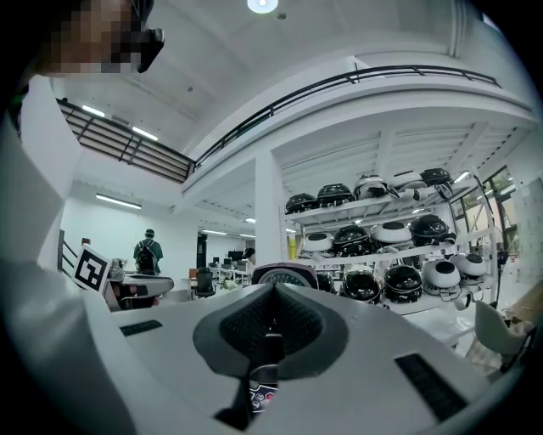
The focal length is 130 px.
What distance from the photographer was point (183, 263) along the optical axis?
11.608 feet

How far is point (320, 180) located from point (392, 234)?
2.038 meters

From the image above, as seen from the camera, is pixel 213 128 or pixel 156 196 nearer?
pixel 156 196

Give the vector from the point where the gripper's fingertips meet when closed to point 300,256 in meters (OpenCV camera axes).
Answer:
(0.246, 0.259, 1.036)

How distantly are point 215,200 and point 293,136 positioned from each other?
274.5 cm

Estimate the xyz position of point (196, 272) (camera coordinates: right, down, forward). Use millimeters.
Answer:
(-2556, 1639, 3661)

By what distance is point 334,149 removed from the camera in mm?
1676

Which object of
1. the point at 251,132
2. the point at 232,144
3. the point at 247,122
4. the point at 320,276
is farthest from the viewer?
the point at 247,122

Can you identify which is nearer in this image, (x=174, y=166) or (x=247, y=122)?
(x=247, y=122)

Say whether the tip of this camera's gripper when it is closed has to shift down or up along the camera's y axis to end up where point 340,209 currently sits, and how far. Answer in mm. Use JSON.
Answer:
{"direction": "up", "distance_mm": 156}

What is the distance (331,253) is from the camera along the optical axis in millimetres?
1028

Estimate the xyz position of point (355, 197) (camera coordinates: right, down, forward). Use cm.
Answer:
(73.8, -22.3, 104.4)

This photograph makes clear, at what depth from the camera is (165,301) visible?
8.127 ft

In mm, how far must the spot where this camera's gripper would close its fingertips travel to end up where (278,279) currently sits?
393

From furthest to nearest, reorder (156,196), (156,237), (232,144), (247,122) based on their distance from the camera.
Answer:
(156,237), (156,196), (247,122), (232,144)

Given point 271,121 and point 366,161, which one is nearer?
point 271,121

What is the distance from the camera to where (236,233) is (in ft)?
20.110

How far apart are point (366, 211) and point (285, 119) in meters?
1.350

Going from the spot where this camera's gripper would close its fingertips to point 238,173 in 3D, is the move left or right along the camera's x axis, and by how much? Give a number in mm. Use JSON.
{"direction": "left", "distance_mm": 527}

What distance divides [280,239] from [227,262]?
215.85 inches

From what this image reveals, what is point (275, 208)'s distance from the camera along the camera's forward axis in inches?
49.20

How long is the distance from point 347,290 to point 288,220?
846mm

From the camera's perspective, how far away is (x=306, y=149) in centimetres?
137.4

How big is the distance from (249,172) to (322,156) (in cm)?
118.2

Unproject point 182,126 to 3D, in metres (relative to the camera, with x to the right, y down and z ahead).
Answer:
(-3.523, -3.680, 3.616)

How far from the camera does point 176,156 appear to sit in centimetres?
263.8

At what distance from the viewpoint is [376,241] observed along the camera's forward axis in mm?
880
